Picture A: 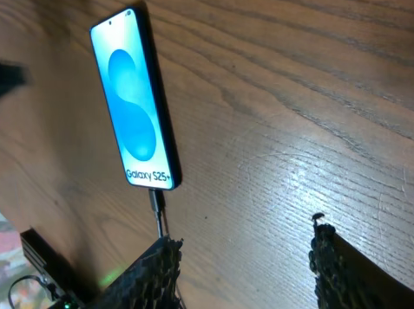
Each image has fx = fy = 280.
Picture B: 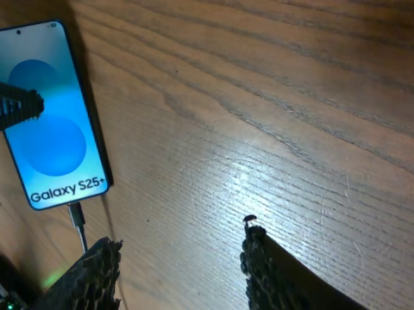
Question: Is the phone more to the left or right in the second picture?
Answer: left

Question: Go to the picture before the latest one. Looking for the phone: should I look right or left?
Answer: left

